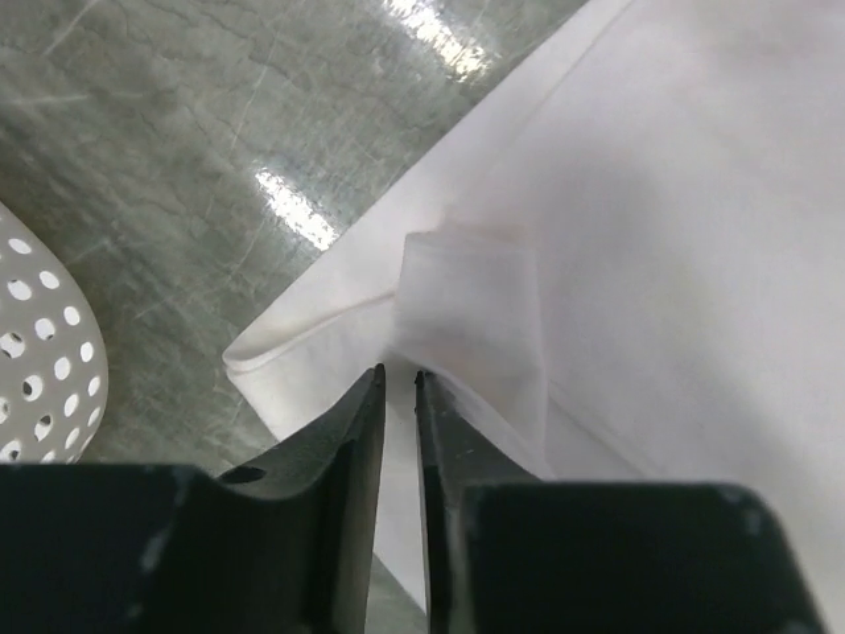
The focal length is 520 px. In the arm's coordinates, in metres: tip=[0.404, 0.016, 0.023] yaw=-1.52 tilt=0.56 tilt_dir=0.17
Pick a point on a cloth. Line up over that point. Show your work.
Cloth: pixel (617, 284)
Where the gripper would land: (402, 372)
Error right in the picture ≈ 0.060 m
Error up in the picture ≈ 0.029 m
Picture right, in the arm's axes = (cos(yaw), sin(yaw)) = (cos(-1.52), sin(-1.52)) = (0.051, -0.999)
Picture up, in the arm's axes = (-sin(yaw), cos(yaw)) = (0.999, 0.051)
Move = error right × picture right + error up × picture up = 0.060 × (0.051, -0.999) + 0.029 × (0.999, 0.051) = (0.032, -0.058) m
New position = tip + move = (0.404, 0.016) + (0.032, -0.058) = (0.436, -0.042) m
Length of the move = √(0.032² + (-0.058)²) = 0.066 m
Lined up before the move (within 0.02 m)? 0.066 ≥ 0.02, so no
